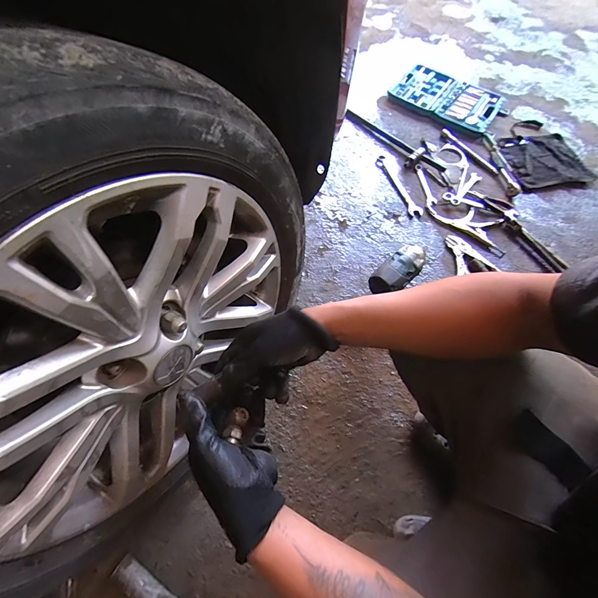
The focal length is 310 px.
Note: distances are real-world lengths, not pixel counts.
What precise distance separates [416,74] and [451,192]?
1.898 feet

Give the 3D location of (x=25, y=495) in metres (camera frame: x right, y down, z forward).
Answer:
(-0.232, 0.167, 0.263)

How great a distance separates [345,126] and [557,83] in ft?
2.977

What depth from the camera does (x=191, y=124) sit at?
0.764 ft

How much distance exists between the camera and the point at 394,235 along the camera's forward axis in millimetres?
911

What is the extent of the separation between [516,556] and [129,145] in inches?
19.17

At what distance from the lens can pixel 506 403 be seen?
0.346m

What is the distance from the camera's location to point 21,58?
15.4 centimetres

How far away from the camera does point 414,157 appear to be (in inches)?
40.76

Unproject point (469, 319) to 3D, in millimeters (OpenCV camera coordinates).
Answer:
(176, 21, 321)

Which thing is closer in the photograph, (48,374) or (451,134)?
(48,374)

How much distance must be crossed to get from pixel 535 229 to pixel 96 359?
3.703 feet

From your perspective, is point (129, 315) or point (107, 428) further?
point (107, 428)

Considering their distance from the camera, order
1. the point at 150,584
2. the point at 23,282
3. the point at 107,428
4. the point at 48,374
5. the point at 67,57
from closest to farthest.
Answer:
the point at 67,57 < the point at 23,282 < the point at 48,374 < the point at 107,428 < the point at 150,584

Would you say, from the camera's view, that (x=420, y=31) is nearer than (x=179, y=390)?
No

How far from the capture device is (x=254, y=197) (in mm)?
345

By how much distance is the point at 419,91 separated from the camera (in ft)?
3.876

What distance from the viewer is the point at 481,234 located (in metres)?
0.903

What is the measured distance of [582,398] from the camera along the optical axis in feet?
1.149

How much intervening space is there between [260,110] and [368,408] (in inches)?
23.77

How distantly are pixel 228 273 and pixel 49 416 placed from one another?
0.719ft

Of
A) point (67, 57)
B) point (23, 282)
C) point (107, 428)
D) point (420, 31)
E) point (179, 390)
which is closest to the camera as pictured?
point (67, 57)

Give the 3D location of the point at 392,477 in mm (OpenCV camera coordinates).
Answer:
(191, 366, 636)
